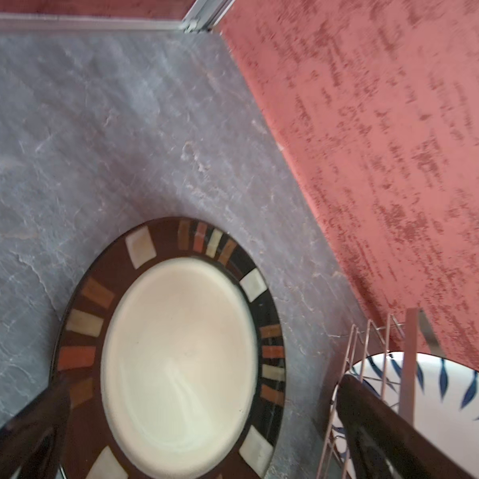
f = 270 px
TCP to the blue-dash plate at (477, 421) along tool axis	110 mm
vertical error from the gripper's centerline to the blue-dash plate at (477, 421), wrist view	206 mm down
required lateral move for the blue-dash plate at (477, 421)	Right
